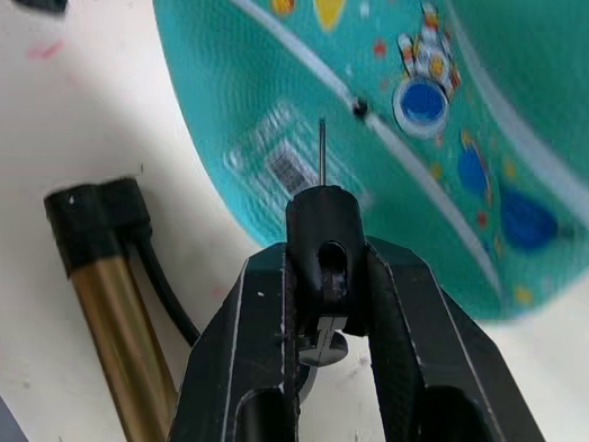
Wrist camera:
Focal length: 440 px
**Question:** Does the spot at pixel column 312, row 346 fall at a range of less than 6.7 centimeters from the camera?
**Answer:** No.

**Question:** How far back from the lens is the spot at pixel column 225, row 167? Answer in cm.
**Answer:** 16.9 centimeters.

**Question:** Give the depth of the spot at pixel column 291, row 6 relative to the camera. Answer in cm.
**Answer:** 14.9 centimeters.

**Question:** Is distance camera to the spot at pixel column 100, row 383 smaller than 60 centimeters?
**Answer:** Yes.

